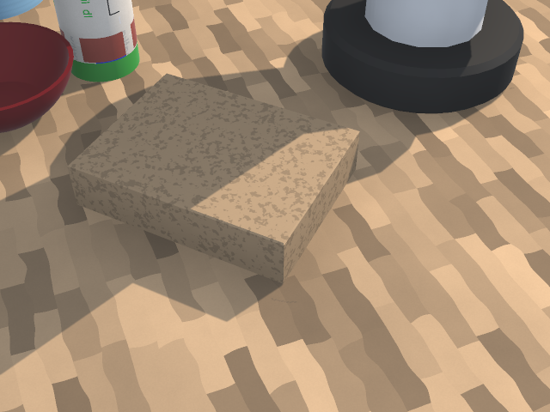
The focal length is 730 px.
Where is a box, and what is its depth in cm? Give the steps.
Position in the image: (218, 173)
Opposite edges: (110, 126), (329, 210)
Size in the image = sqrt((329 - 110)^2 + (210 - 126)^2) = 235 px
Real size: about 13.5 cm
Distance from the camera = focal length * real size / size in the image = 730 * 13.5 / 235 = 41.9 cm
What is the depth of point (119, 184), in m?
0.388
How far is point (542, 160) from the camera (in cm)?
45.0
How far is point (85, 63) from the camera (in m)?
0.498
